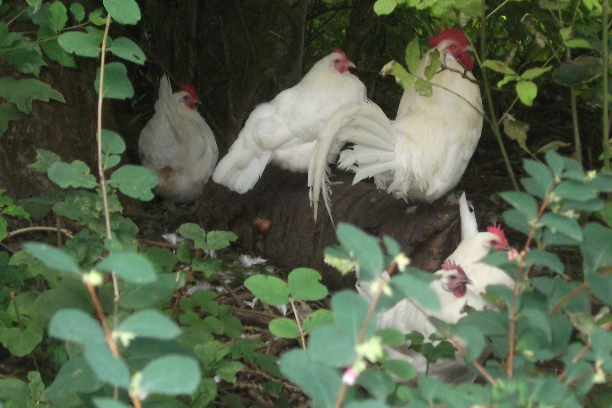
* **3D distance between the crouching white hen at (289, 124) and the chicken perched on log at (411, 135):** 31 cm
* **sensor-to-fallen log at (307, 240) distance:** 237 cm
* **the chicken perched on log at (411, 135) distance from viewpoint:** 237 cm
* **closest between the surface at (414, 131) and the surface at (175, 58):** the surface at (414, 131)
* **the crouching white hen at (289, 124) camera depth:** 247 cm
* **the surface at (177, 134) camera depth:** 277 cm
